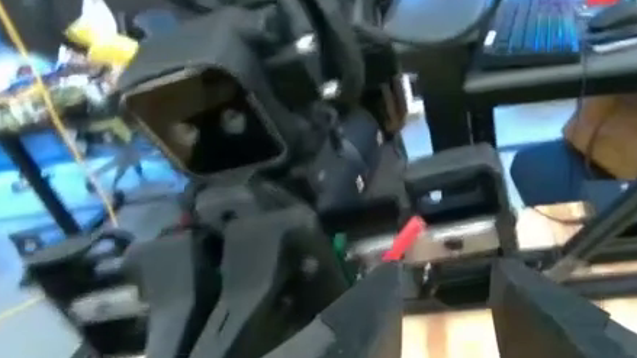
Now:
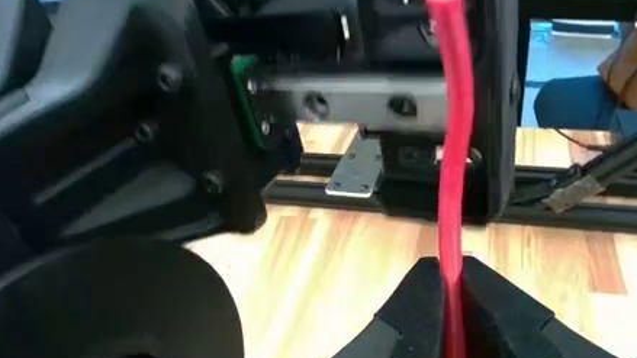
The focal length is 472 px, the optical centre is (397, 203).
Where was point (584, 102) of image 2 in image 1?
[555, 169]
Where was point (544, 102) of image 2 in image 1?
[520, 172]
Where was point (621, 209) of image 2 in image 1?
[607, 276]
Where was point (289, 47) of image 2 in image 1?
moved
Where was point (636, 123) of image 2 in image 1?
[603, 193]
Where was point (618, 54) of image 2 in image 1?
[578, 116]
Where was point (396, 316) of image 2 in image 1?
on the gripper
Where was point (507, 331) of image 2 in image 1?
on the gripper
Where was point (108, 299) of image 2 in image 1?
out of view
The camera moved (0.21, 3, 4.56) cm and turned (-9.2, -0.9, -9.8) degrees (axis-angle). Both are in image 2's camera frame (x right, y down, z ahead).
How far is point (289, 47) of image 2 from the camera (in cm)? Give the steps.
Same point in image 1: it moved, so can't triangulate
Depth: about 10.7 cm
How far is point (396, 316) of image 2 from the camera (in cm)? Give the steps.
Same point in image 1: it moves with the camera, so can't triangulate
Depth: about 7.5 cm
